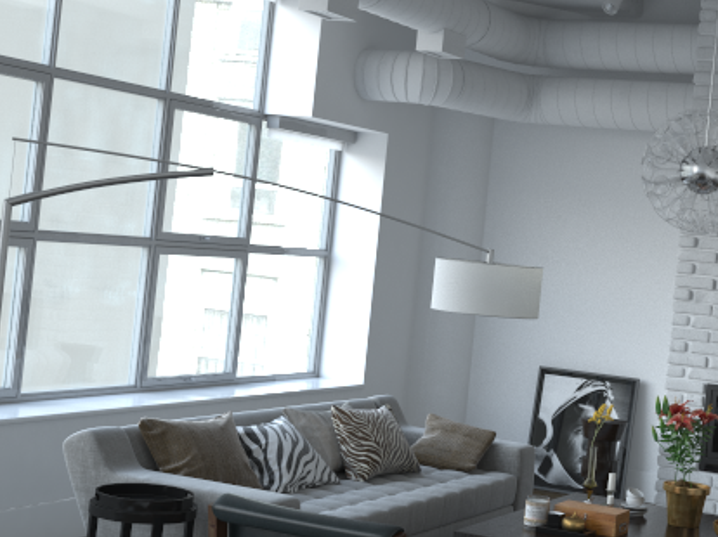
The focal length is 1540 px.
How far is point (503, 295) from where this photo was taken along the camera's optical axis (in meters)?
5.90

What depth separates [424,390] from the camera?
33.3 feet

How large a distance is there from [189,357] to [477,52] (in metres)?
32.2

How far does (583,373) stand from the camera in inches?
387

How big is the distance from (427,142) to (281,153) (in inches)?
1288

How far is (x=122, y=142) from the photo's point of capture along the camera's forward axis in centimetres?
2679

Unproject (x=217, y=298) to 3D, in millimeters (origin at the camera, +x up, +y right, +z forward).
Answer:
(-761, -3585, 40208)

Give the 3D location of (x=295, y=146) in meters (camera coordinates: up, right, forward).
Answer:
(3.35, -1.70, 42.36)

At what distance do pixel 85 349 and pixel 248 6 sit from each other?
1822 cm

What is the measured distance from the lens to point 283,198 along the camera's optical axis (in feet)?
140

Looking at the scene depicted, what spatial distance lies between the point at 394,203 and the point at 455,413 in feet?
4.90

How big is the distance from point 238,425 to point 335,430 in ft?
1.66

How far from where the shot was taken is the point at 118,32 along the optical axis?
87.5ft

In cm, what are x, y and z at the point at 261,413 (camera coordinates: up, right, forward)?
(-66, -44, 714)

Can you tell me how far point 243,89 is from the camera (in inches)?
1628

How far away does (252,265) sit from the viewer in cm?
4262

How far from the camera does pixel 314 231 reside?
143 feet

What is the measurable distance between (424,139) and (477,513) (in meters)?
3.40
